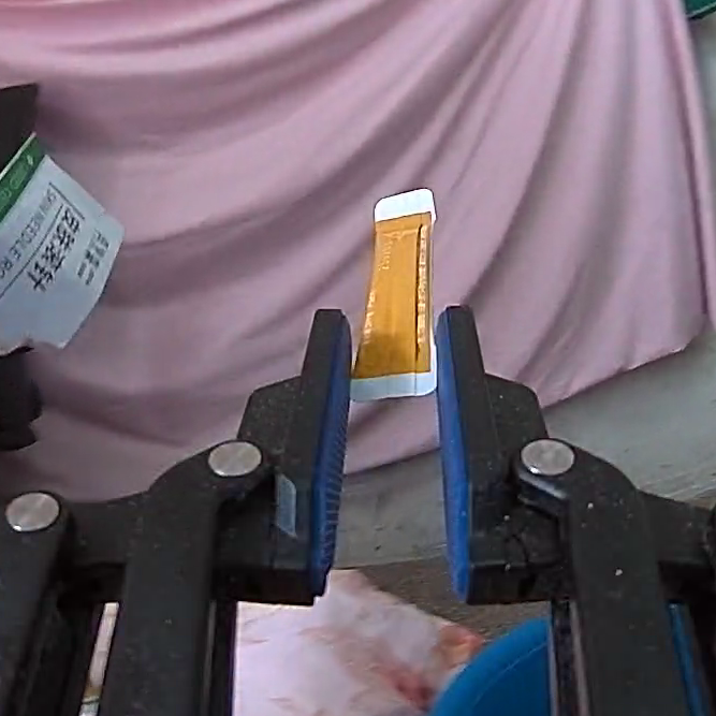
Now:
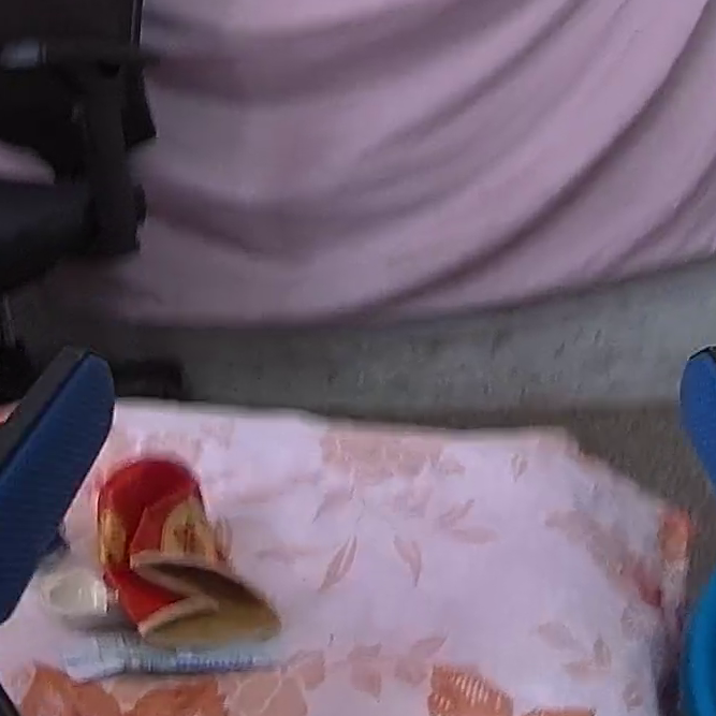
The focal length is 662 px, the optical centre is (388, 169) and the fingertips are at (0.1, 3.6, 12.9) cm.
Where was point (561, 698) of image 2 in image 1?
out of view
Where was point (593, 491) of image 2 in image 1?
[359, 611]
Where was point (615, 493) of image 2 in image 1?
[390, 614]
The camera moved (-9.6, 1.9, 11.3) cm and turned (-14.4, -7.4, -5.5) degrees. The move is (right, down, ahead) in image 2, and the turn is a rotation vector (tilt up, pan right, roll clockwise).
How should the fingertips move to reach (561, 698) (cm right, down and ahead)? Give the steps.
Same point in image 1: out of view, so can't triangulate
Estimated depth ≈ 16.0 cm
Right of the camera ≈ 5.7 cm
Down from the camera ≈ 17.5 cm
Offset = (right, down, depth) - fingertips = (5.7, 17.5, 16.0) - (0.1, 3.6, 12.9) = (5.6, 13.9, 3.1) cm
Between the fingers? no
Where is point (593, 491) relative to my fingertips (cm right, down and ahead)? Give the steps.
Same point in image 1: (359, 611)
Lens distortion: too large to triangulate
Estimated depth ≈ 29.7 cm
Right of the camera ≈ 10.4 cm
Down from the camera ≈ 16.5 cm
Offset = (right, down, depth) - fingertips = (10.4, 16.5, 29.7) - (0.1, 3.6, 12.9) = (10.3, 12.9, 16.8) cm
Between the fingers? no
